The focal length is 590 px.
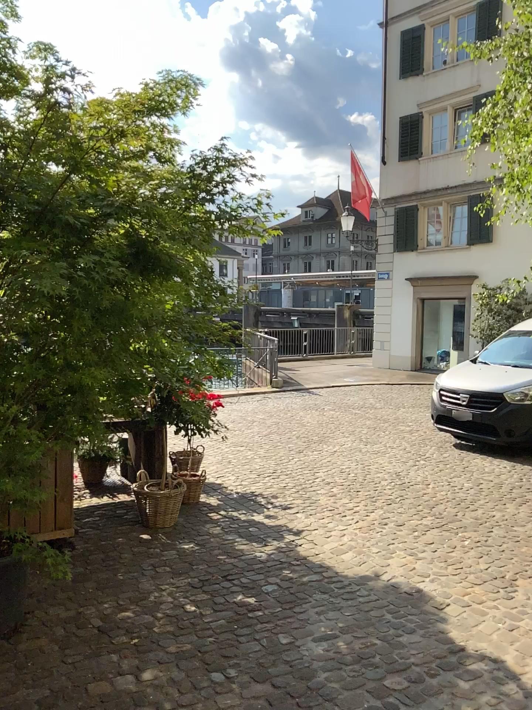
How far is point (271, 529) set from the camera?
4504 mm

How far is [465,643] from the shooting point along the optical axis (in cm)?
288

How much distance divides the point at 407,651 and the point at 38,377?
7.25 feet

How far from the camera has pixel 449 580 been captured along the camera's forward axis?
359 cm

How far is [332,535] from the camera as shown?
4375mm

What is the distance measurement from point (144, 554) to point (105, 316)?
6.02ft

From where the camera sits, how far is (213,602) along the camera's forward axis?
3.29 metres

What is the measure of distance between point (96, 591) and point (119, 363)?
4.44 feet

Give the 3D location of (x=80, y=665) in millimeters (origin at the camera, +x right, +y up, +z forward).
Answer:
(-839, -1403, 2641)

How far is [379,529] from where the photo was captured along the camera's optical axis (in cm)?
446

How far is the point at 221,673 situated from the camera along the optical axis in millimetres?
2592

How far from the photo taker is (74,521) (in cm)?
466

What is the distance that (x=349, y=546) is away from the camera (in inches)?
163

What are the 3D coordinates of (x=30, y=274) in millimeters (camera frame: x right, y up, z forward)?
(-961, 318, 2389)

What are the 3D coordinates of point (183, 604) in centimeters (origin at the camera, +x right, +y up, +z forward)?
(-47, -139, 325)

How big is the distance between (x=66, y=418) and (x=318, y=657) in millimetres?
1721
